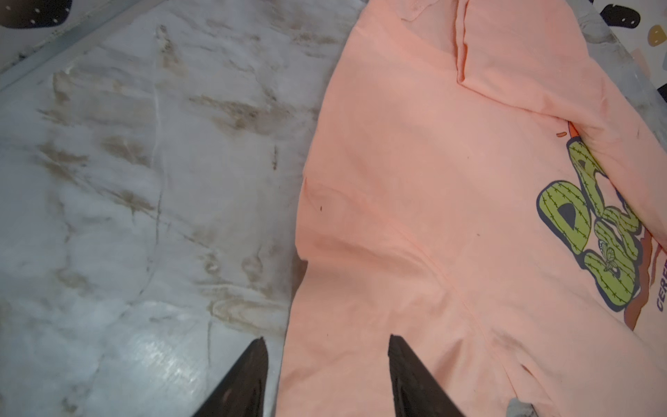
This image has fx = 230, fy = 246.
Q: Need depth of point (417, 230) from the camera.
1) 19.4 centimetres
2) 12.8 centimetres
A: 1
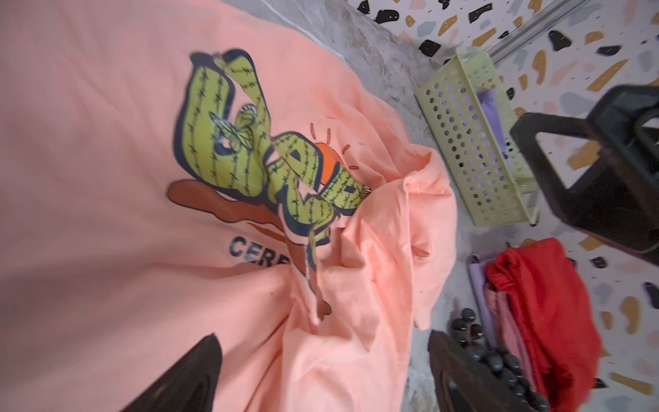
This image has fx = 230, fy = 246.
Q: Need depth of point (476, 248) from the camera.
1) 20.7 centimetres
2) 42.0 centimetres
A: 2
